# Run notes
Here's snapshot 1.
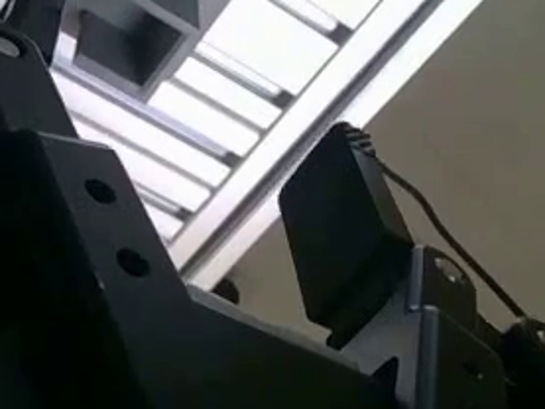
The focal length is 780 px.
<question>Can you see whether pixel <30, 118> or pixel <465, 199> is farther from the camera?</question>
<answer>pixel <465, 199></answer>
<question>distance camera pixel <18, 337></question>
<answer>2.9 in</answer>
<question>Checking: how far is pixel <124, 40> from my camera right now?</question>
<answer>12.1 in</answer>
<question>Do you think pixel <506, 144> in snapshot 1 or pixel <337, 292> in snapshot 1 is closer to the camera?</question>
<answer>pixel <337, 292> in snapshot 1</answer>
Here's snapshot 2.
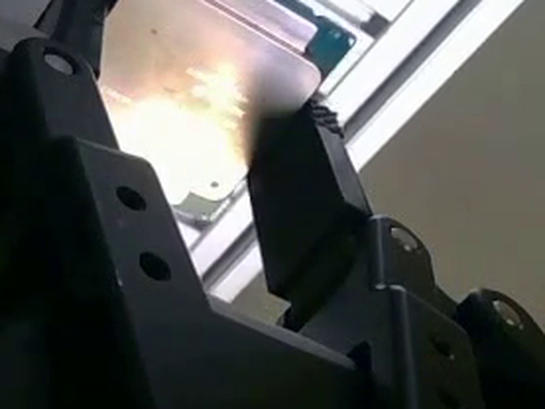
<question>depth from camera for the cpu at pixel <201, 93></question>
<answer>5.5 in</answer>
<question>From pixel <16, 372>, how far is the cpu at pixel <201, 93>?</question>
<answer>3.1 in</answer>
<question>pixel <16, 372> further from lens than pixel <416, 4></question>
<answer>no</answer>
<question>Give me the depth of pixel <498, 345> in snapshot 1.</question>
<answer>4.6 in</answer>
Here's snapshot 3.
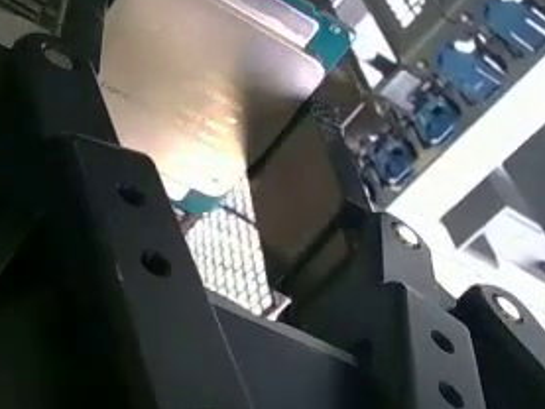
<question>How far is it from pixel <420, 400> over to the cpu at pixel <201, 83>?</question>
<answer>3.0 in</answer>
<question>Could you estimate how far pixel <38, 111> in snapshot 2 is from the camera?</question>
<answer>3.6 in</answer>
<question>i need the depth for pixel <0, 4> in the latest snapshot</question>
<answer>13.2 in</answer>
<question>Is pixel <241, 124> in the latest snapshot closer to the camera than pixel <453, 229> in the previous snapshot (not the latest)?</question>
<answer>yes</answer>
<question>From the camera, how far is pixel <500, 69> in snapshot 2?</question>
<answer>51.6 in</answer>
